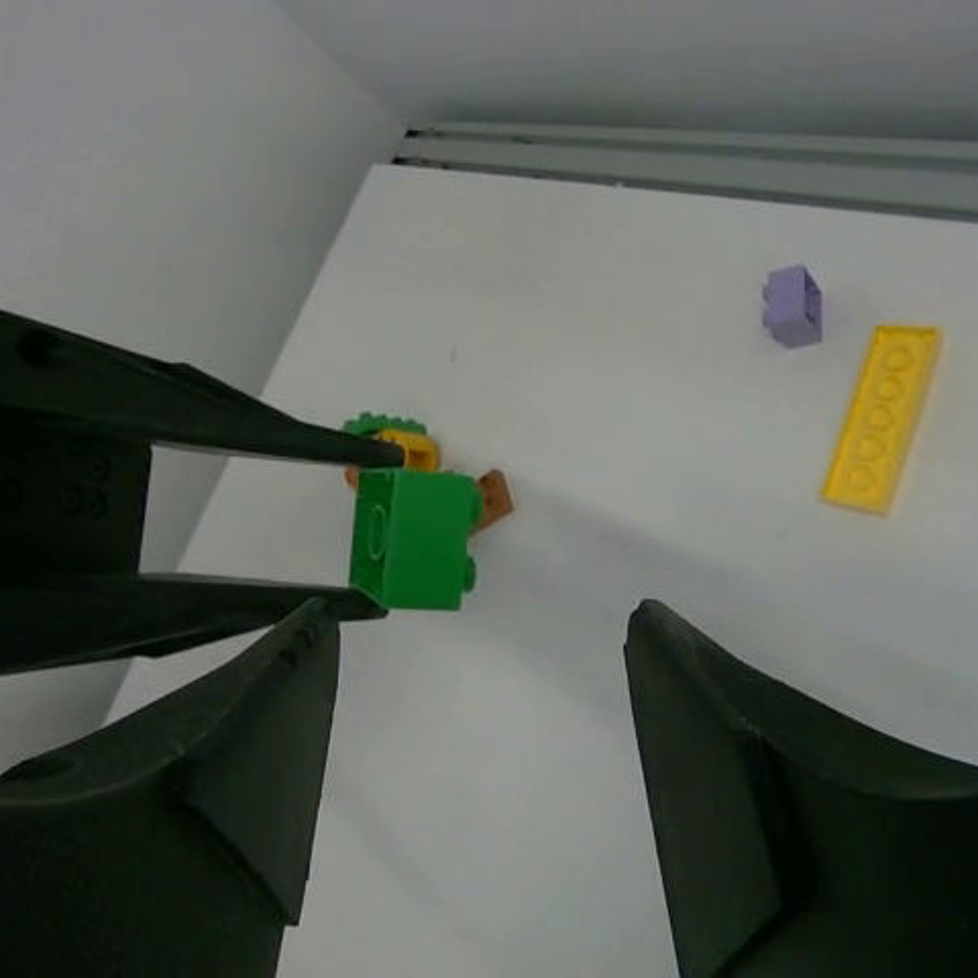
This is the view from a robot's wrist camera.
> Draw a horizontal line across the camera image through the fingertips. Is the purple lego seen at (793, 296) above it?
yes
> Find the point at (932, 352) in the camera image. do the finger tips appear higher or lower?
lower
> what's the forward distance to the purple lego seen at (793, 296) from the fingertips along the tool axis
27.1 centimeters
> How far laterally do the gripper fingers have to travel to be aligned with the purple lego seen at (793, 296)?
right 16.1 centimeters
